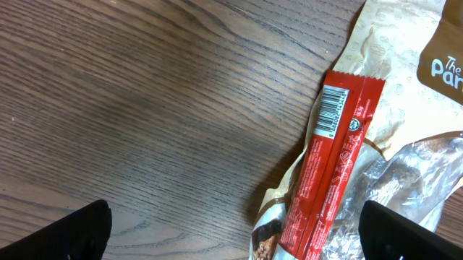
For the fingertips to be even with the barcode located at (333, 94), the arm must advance 7.4 centimetres.
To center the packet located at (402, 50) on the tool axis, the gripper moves 10.3 centimetres to the right and 5.4 centimetres up.
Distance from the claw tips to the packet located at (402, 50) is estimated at 13.9 centimetres.
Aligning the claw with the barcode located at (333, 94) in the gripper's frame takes 6.6 centimetres to the right and 2.7 centimetres up.
